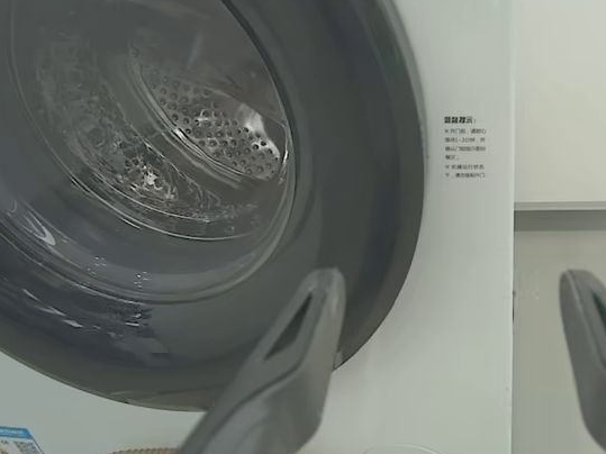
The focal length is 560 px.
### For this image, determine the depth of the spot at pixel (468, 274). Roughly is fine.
40 centimetres

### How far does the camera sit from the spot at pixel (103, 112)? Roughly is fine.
49 centimetres

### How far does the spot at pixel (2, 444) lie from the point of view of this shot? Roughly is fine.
66 centimetres

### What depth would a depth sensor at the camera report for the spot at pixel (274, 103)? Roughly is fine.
44 centimetres

